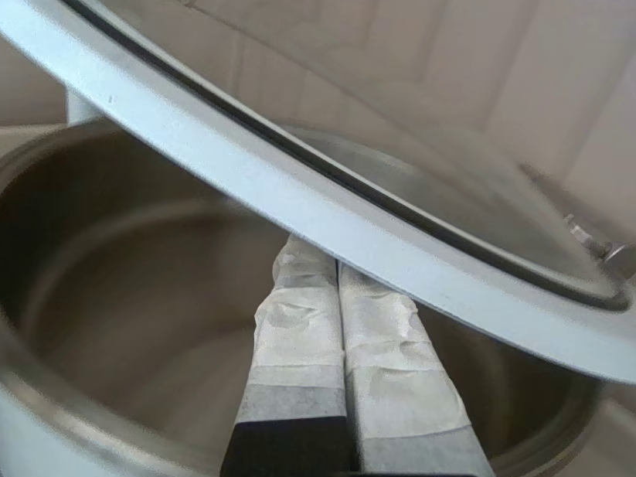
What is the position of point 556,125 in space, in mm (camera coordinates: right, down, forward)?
(174, -82, 372)

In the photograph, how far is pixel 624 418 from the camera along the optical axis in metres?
0.349

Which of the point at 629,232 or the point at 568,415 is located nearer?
the point at 568,415

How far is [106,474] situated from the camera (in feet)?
0.490

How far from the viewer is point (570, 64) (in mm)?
361

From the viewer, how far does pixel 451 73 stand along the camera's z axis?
0.431 m

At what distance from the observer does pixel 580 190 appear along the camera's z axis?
36.4cm

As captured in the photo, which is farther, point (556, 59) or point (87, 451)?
point (556, 59)

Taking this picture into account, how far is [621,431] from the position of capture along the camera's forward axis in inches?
13.54

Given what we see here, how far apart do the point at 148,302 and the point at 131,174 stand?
9.6cm

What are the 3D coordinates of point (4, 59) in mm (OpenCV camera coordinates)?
(-319, -181, 488)

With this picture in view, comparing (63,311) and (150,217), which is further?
(150,217)

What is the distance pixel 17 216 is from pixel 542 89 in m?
0.365

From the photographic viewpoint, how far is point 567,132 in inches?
14.46

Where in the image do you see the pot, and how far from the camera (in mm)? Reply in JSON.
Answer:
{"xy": [27, 441], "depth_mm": 164}

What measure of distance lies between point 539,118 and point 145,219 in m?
0.309

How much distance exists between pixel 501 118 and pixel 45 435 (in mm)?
376

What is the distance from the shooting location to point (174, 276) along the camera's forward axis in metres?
0.366
